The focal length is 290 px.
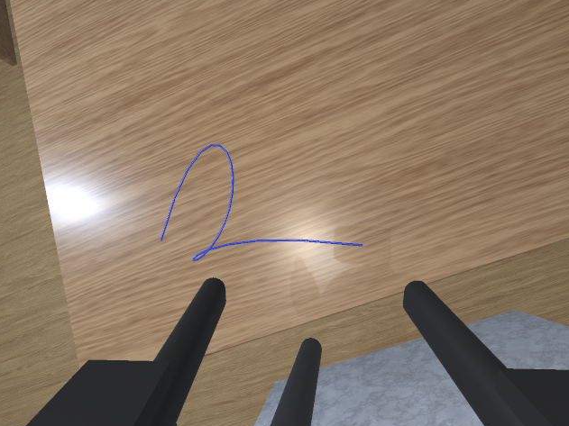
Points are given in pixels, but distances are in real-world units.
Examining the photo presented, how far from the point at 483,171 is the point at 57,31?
750 millimetres

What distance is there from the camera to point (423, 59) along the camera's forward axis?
1.329 ft

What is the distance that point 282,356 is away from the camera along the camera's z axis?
122.5 cm

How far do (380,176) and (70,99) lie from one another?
0.539 meters

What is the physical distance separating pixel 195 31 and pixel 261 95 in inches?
6.72

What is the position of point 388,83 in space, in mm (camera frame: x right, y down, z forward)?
(147, -184, 409)

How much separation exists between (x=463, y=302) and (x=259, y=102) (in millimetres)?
1141

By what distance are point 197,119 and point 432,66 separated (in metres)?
0.353

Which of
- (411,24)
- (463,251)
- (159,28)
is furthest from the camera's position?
(159,28)

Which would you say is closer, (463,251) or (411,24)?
(463,251)

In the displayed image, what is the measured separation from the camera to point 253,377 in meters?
1.234

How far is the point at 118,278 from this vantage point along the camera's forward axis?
44.3cm

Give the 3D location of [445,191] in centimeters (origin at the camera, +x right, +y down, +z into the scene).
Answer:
(20.9, -2.8, 37.7)

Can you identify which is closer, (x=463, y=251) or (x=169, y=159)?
(x=463, y=251)

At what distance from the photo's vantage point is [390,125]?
40.1cm

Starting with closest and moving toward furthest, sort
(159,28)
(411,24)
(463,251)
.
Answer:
(463,251) → (411,24) → (159,28)

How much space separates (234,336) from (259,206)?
18.5 cm

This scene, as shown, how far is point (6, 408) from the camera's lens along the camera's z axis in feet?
4.663

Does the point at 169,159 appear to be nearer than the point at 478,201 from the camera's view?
No

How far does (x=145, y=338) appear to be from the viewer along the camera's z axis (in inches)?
16.61

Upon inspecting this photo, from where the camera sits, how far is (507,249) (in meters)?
0.355

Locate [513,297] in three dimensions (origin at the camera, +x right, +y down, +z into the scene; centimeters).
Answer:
(87.6, 32.5, 110.5)

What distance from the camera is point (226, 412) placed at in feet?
4.048
